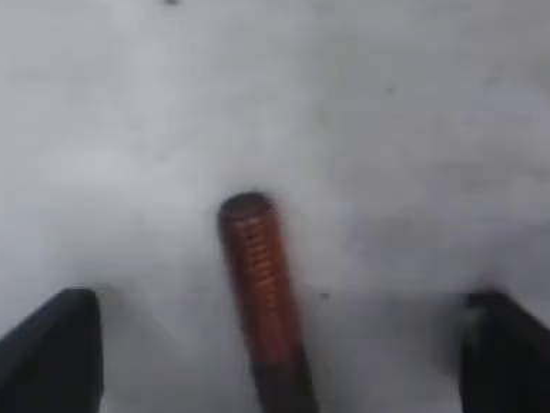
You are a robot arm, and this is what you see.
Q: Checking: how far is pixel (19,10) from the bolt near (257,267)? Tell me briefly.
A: The Euclidean distance from pixel (19,10) to the bolt near (257,267) measures 2.1 inches.
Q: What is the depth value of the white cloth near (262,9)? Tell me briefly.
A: The depth of the white cloth near (262,9) is 3.8 inches.
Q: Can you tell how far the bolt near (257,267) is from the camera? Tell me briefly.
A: The bolt near (257,267) is at a depth of 4.4 inches.
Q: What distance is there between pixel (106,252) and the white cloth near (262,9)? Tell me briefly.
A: The straight-line distance between pixel (106,252) and the white cloth near (262,9) is 2.1 inches.
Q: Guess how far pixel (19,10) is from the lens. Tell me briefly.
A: Pixel (19,10) is at a depth of 4.0 inches.
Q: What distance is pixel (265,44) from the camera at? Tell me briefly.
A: From the lens, pixel (265,44) is about 4.0 inches away.
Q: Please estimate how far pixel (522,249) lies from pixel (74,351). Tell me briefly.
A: The direct distance between pixel (522,249) and pixel (74,351) works out to 2.8 inches.
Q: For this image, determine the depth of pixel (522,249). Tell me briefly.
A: From the lens, pixel (522,249) is about 4.6 inches away.
